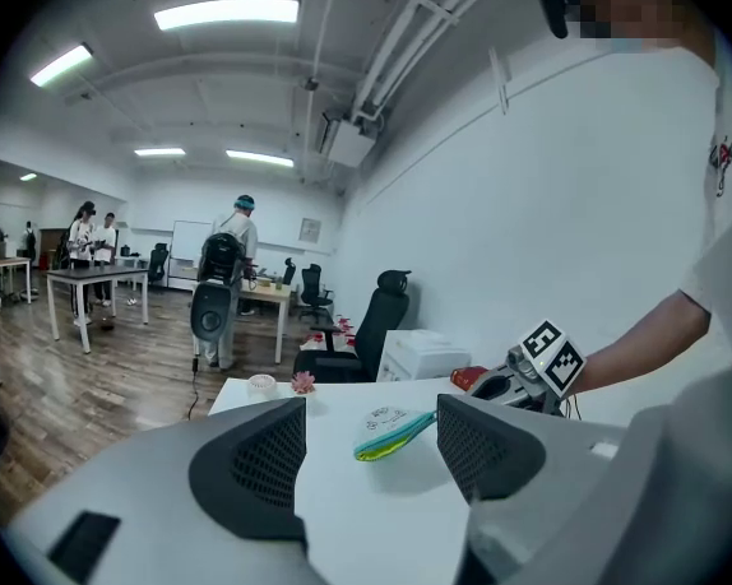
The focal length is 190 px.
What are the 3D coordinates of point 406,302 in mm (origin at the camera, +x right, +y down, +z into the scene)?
(233, 59, 1104)

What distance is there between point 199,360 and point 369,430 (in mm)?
2222

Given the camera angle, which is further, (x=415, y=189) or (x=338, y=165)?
(x=338, y=165)

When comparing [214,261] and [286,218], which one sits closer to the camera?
[214,261]

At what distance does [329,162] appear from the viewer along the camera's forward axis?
3.41 metres

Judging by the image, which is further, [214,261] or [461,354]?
[214,261]

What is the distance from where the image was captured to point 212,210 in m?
3.70

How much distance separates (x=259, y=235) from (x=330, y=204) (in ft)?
6.14

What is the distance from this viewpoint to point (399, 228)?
5.450 feet

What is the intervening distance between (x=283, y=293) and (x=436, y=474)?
210.9cm

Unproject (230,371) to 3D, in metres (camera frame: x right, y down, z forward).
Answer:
(-1.347, 0.762, 1.610)

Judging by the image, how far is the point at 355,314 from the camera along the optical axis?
8.321ft

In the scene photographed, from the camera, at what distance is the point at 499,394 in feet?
0.75

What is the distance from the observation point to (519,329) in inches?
23.55

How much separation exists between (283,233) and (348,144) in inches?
106.79

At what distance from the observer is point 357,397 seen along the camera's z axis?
1.597ft

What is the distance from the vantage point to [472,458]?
55mm

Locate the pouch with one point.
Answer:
(392, 432)
